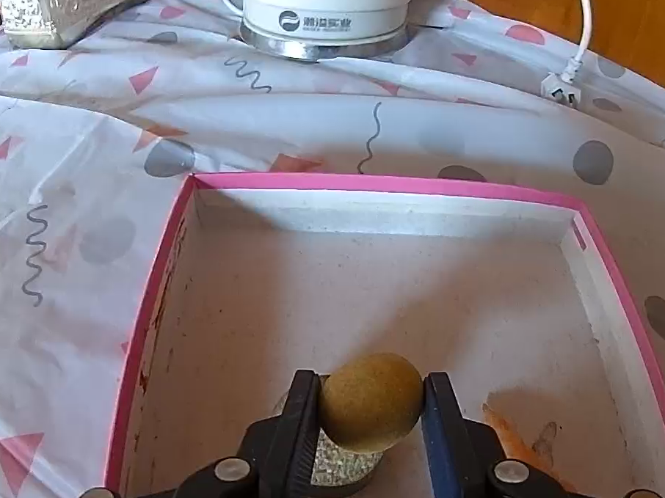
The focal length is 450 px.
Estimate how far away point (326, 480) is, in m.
0.113
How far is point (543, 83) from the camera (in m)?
0.317
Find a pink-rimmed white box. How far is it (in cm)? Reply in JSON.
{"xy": [276, 273], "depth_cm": 18.6}
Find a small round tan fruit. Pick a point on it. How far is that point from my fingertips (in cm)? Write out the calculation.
Where the fingertips would meet: pixel (368, 384), depth: about 13.1 cm
Small round tan fruit: pixel (370, 402), depth: about 10.1 cm
Forward = object depth - fingertip depth = 10.1 - 13.1 = -3.0 cm
Right of the fingertips: about 0.0 cm
Down from the fingertips: about -0.3 cm
Distance = sqrt(forward^2 + right^2 + down^2) = sqrt((-3.0)^2 + 0.0^2 + (-0.3)^2) = 3.0 cm
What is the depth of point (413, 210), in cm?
20.1
